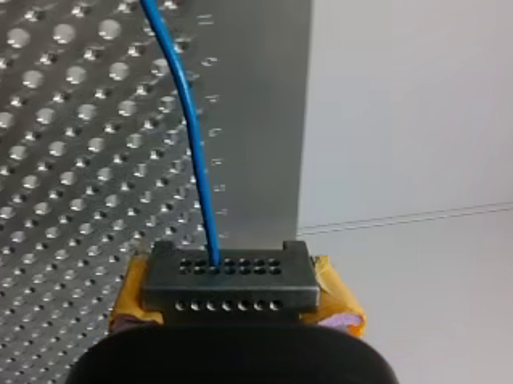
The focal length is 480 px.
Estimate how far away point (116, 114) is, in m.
0.246
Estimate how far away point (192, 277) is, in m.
0.114
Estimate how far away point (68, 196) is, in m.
0.277
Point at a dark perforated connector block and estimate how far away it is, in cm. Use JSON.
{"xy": [259, 288], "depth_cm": 11.0}
